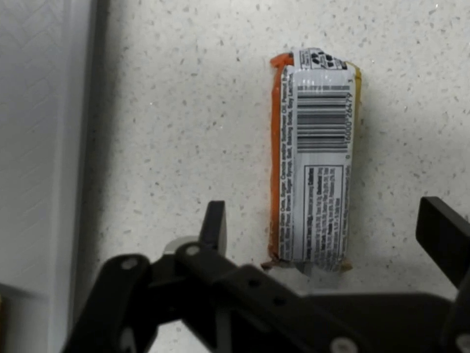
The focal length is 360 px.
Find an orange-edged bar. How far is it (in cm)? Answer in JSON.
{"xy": [316, 162], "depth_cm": 17.4}
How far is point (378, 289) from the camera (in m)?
0.219
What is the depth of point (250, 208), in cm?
20.6
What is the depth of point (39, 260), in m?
0.207
